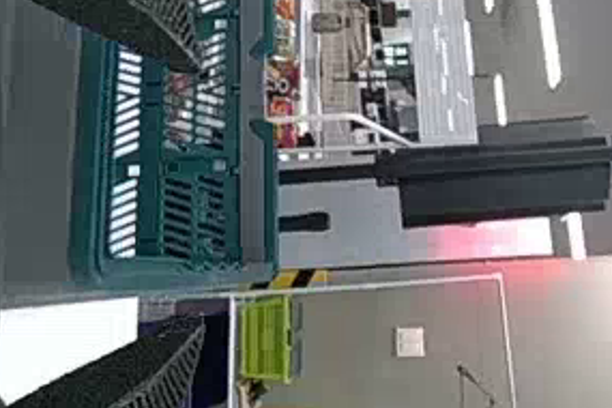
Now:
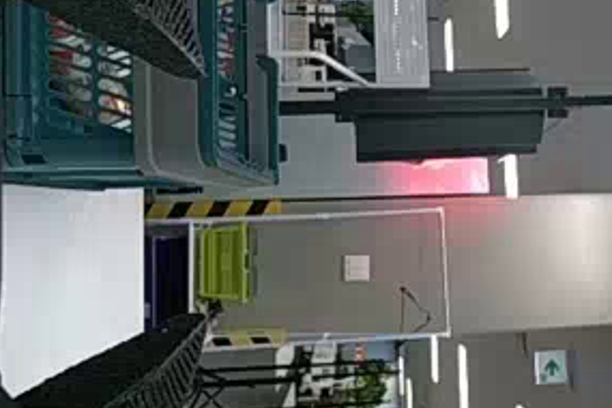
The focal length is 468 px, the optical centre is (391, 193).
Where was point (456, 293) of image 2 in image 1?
[522, 370]
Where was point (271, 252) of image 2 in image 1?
[317, 326]
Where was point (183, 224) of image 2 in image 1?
[224, 299]
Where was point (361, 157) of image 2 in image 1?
[408, 222]
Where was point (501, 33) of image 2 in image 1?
[553, 84]
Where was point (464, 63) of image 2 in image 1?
[516, 116]
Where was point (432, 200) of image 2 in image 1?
[487, 265]
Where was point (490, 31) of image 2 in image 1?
[542, 83]
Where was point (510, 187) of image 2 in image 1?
[576, 248]
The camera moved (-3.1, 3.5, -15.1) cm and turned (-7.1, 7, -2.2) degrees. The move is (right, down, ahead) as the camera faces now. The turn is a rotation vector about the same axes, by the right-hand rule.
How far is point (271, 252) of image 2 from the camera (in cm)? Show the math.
Same point in image 1: (317, 326)
Lens distortion: small
With the camera's turn undone = (317, 326) rotated by (7.1, -7, 2.2) degrees = (256, 264)
Parallax in x = 256 - 271 = -15 px
Pixels from centre = 256 - 391 = -135 px
Depth = (focal length × move right - pixels from centre × move ahead) / parallax = (468 × (-3.1) - (-135) × (-15.1)) / (-15) = (-1450.8 - 2038.5) / (-15) = -3489.3 / (-15) = 232.6 cm
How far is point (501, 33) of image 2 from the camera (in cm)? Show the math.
Same point in image 1: (553, 84)
Lens distortion: small
With the camera's turn undone = (553, 84) rotated by (7.1, -7, 2.2) degrees = (501, 31)
Parallax in y = 31 - 33 = -2 px, too small to triangulate
Depth ≈ 470.4 cm
